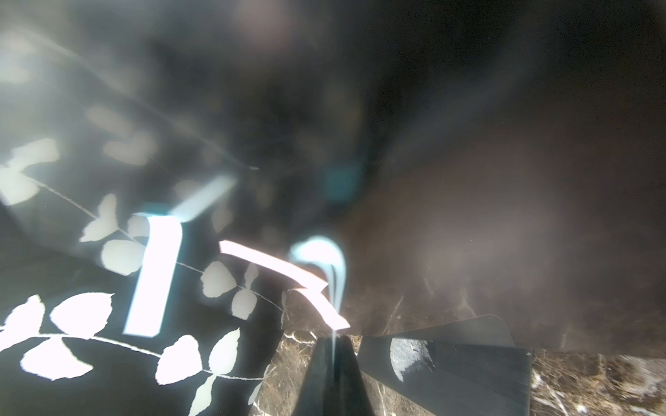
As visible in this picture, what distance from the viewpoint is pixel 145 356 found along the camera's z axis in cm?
48.2

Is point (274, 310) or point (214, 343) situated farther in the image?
point (274, 310)

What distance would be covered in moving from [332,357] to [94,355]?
0.60 meters

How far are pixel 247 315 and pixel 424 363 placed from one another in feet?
1.47

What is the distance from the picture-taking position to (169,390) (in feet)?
1.67

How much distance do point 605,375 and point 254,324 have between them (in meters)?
0.65

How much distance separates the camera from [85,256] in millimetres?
428

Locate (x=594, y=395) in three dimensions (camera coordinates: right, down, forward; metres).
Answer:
(0.304, 0.196, 0.267)

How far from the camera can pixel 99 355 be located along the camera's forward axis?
0.43 m

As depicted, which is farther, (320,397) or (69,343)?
(69,343)

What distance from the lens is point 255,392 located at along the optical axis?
0.61 m

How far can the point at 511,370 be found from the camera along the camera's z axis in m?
0.31

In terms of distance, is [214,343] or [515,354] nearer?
[515,354]

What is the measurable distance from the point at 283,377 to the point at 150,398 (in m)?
0.28

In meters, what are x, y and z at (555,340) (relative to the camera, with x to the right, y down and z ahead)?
(0.296, 0.156, 0.304)

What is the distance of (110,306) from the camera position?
0.45 metres

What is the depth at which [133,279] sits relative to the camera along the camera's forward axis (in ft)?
1.55

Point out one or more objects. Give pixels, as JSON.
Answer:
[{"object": "sticky note", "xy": [319, 252]}]
